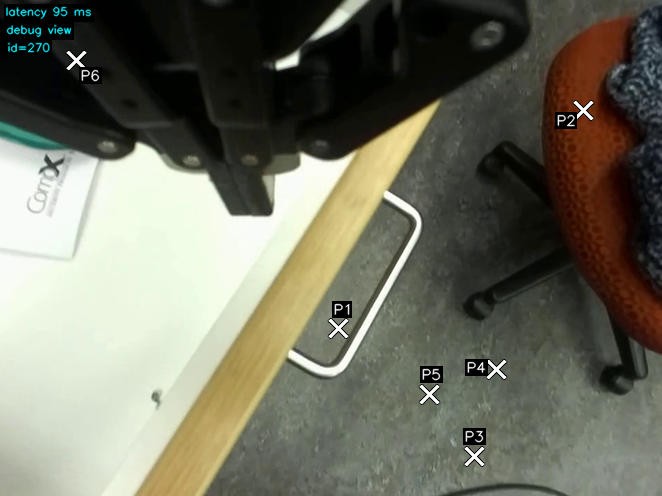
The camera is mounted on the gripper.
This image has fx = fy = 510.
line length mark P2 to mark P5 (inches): 24.4
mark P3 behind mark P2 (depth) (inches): 12.3
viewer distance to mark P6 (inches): 3.4
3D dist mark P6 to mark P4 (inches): 43.9
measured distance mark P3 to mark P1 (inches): 15.1
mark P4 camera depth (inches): 42.7
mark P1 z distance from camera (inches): 41.1
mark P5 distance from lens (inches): 41.1
